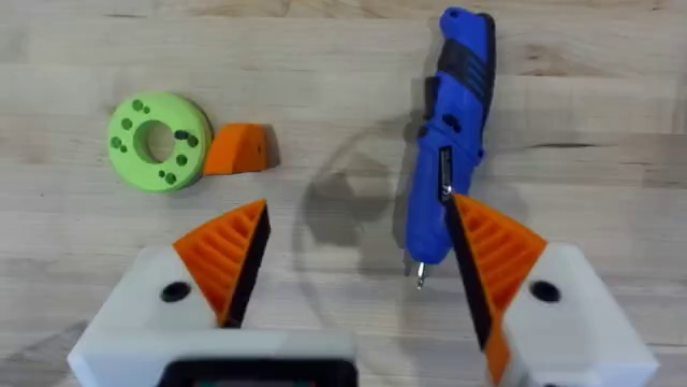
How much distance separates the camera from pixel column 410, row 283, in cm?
35.7cm
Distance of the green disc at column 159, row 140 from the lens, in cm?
36.1cm
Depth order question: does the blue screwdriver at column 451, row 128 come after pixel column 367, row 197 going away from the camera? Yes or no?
no
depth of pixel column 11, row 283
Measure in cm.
38.2cm
